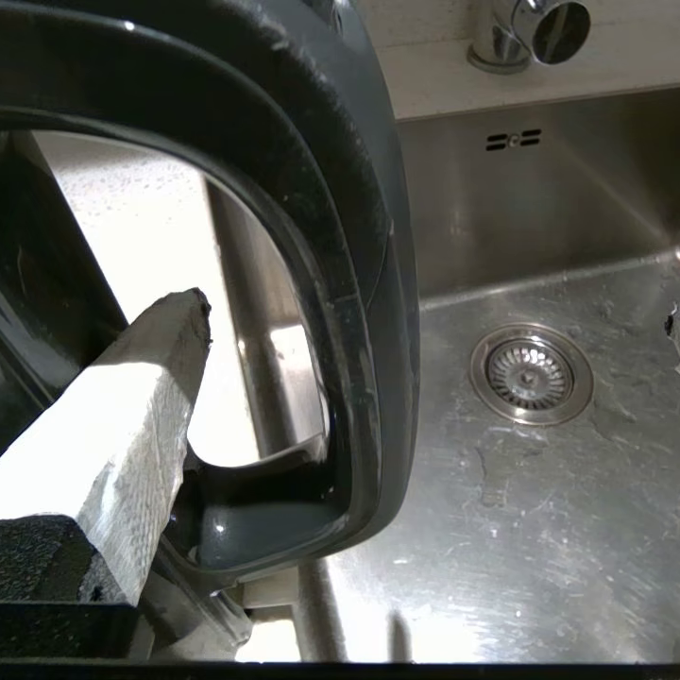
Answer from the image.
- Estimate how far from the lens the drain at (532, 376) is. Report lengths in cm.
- I'd estimate 59 centimetres.
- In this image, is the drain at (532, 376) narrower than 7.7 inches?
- Yep
